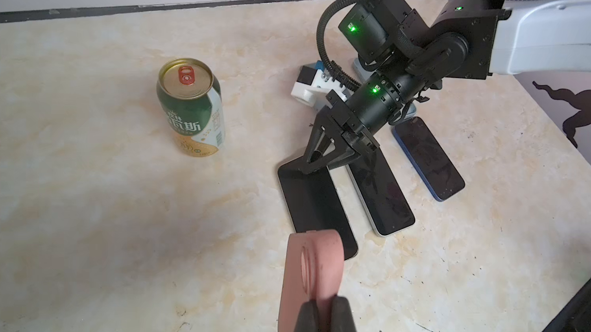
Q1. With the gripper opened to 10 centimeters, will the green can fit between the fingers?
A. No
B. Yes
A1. B

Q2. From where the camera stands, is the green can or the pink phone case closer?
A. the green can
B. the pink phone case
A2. B

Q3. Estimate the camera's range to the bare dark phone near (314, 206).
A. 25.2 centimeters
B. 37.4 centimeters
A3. B

